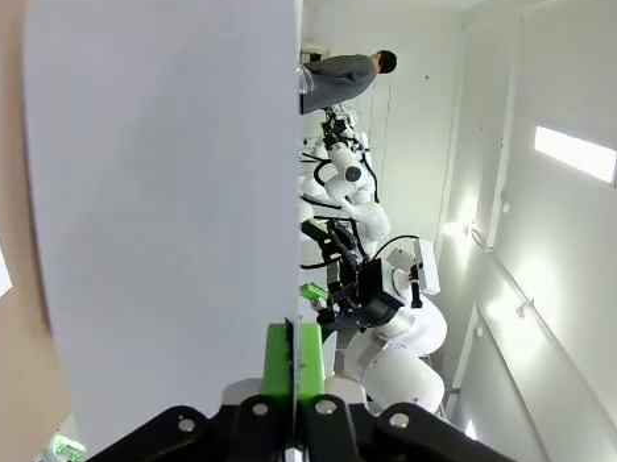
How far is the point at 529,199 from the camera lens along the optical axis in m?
3.198

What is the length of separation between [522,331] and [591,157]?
1339 mm

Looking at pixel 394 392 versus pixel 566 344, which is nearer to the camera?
pixel 394 392

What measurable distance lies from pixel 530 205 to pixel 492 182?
0.897 meters

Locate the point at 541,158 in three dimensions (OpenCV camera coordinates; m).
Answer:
(1.630, -0.497, 3.028)

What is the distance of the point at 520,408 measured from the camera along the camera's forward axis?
3.008 meters

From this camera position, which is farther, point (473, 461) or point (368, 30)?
point (368, 30)

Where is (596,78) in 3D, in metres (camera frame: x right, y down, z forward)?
(1.681, -0.872, 2.310)

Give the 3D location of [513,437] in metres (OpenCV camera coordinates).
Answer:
(1.503, 1.509, 3.026)

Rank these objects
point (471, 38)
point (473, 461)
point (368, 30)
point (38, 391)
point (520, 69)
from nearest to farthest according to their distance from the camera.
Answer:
point (473, 461) < point (38, 391) < point (520, 69) < point (471, 38) < point (368, 30)

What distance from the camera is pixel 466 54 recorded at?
4851 mm

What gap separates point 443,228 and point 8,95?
5397 mm

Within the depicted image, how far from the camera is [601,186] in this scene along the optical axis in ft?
7.453

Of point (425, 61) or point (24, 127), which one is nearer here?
point (24, 127)

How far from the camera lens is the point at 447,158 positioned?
17.743 ft

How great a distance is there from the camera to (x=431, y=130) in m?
5.367

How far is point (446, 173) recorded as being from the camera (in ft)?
17.879

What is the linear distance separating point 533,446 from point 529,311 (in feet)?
3.069

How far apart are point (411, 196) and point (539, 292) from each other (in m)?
2.840

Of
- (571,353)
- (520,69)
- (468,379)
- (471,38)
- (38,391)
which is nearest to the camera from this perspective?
(38,391)

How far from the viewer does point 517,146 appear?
3432mm

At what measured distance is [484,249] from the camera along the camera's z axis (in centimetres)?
396.3

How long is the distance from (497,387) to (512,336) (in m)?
0.499
